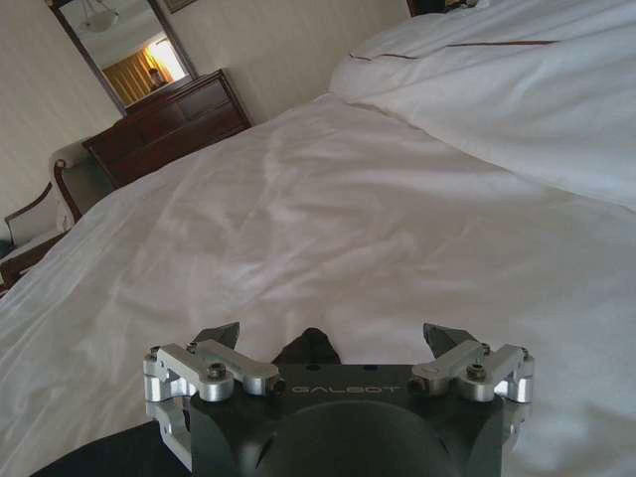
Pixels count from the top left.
(1) What distance is the T-shirt located at (308, 347) from the camera at? In meters, please. Just the number.
Solution: 0.31
(2) Let me know the depth of the spot at pixel (552, 246). In meters, please. Just the number.
Solution: 0.28
(3) What is the true 3D distance from the spot at pixel (552, 246) to the T-shirt located at (308, 347)? In meters, please. Just the number.
Solution: 0.20
(4) What depth does the camera see the spot at pixel (108, 110) at? In meters, please. Just the number.
Solution: 3.21
(5) I want to know how far the spot at pixel (110, 143) is from the camera. In meters, please. Just the number.
Solution: 2.90
